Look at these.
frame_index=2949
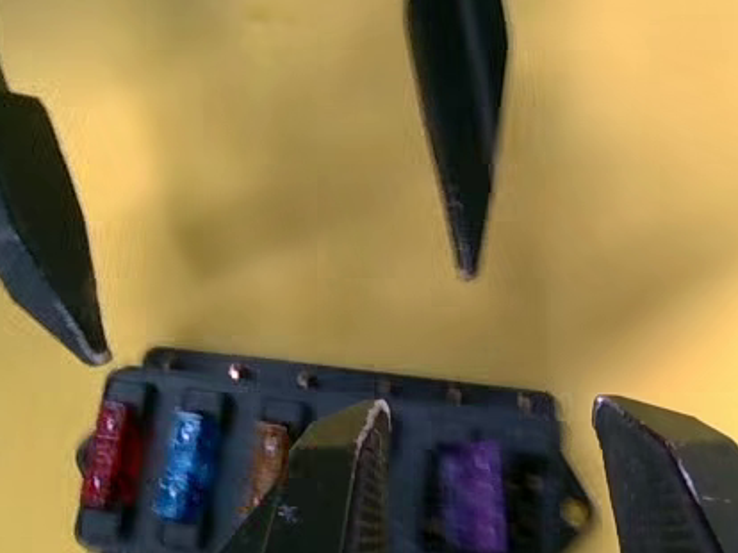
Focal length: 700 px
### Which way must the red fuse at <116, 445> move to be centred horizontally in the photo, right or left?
Right

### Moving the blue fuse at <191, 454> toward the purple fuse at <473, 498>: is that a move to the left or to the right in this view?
Right

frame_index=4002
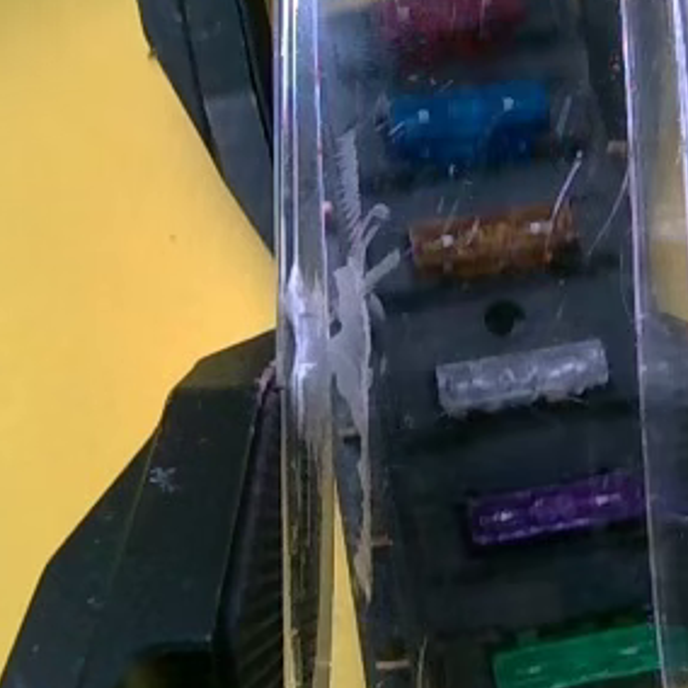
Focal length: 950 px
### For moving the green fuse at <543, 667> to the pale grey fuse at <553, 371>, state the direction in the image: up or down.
Up

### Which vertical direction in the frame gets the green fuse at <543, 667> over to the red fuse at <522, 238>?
Up

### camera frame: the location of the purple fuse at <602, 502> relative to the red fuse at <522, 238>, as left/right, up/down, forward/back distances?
Right: 0.7cm; down: 2.5cm; back: 0.5cm

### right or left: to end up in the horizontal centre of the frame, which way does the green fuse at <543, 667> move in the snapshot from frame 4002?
Left

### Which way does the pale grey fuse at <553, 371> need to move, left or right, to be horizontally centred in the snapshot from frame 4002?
Left

